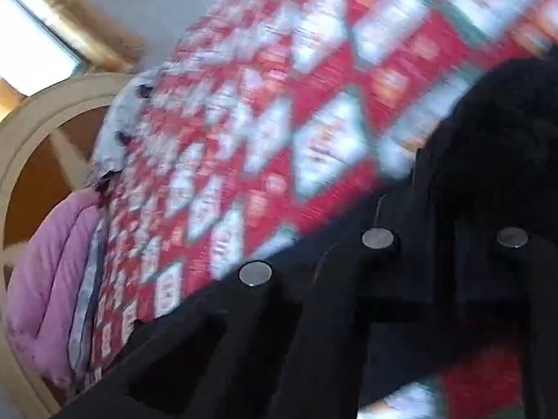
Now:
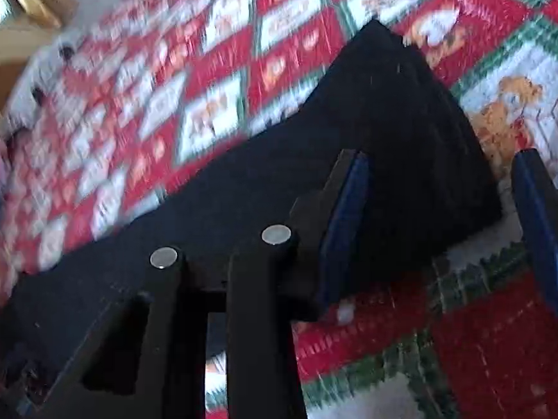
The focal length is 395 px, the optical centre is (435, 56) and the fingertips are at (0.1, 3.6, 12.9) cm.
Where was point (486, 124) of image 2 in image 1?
out of view
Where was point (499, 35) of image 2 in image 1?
out of view
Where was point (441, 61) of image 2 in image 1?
out of view
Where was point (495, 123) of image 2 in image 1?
out of view
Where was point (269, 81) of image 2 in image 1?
[388, 97]
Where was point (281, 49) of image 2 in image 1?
[390, 60]
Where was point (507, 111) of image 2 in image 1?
out of view
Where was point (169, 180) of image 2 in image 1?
[298, 216]
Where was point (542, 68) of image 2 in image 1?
out of view
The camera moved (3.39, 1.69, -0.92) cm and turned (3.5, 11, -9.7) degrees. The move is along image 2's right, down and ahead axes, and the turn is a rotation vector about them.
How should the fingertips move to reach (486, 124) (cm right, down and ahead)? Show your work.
In image 1: out of view, so can't triangulate
Estimated depth ≈ 15.2 cm
Right of the camera = (x - centre x) * depth / focal length = (486 - 435) * 15.2 / 395 = 2.0 cm
Down from the camera = (y - centre y) * depth / focal length = (124 - 56) * 15.2 / 395 = 2.6 cm
Offset = (right, down, depth) - fingertips = (2.0, 2.6, 15.2) - (0.1, 3.6, 12.9) = (1.9, -1.0, 2.3) cm
If I closed now, would that point be between the fingertips? no
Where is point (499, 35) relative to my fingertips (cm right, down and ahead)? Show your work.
In image 1: out of view, so can't triangulate
Estimated depth ≈ 18.7 cm
Right of the camera = (x - centre x) * depth / focal length = (499 - 435) * 18.7 / 395 = 3.0 cm
Down from the camera = (y - centre y) * depth / focal length = (35 - 56) * 18.7 / 395 = -1.0 cm
Offset = (right, down, depth) - fingertips = (3.0, -1.0, 18.7) - (0.1, 3.6, 12.9) = (2.9, -4.6, 5.8) cm
If I closed now, would that point be between the fingertips? no
